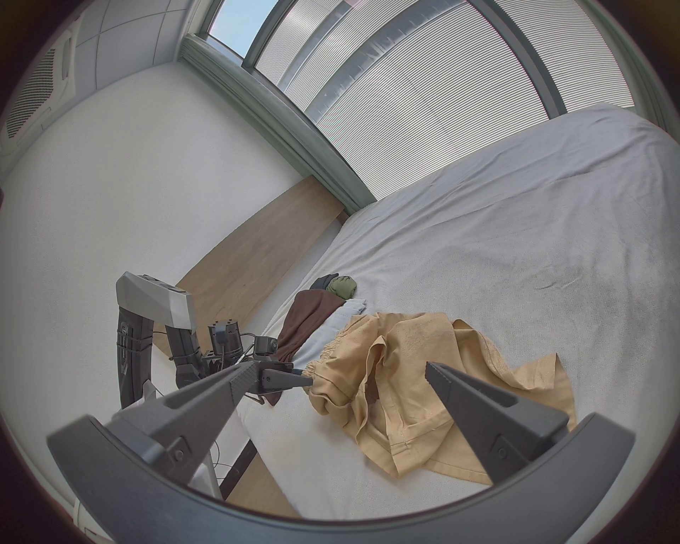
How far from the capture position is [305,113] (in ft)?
3.661

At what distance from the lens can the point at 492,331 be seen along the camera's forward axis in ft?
0.713

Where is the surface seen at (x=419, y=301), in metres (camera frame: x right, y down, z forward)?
(0.170, 0.062, 0.370)

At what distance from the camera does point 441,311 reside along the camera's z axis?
1.031 feet

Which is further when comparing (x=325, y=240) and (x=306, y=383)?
(x=325, y=240)

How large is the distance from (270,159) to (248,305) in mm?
1110

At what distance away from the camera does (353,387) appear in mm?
251

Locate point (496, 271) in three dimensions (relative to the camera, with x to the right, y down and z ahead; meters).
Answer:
(0.288, -0.002, 0.274)

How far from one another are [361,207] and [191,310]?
137.4 cm

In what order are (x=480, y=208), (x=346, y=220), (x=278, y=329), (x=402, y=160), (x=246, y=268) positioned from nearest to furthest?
(x=480, y=208), (x=278, y=329), (x=246, y=268), (x=402, y=160), (x=346, y=220)

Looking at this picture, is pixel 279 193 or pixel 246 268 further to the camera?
pixel 279 193

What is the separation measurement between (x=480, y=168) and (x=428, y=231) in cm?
43.0

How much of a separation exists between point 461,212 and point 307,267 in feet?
3.087

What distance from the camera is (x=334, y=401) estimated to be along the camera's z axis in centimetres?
23.8

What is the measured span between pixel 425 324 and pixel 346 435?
9.08 inches

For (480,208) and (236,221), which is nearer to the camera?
(480,208)

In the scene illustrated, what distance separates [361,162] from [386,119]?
359 millimetres

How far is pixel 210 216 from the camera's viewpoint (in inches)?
35.54

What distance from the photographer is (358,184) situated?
1.287 meters

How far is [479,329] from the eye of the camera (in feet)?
0.774

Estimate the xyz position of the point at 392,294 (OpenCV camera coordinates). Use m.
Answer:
(0.132, 0.056, 0.448)

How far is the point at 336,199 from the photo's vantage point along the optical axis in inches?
57.02

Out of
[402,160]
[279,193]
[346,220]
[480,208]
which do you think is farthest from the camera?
[346,220]
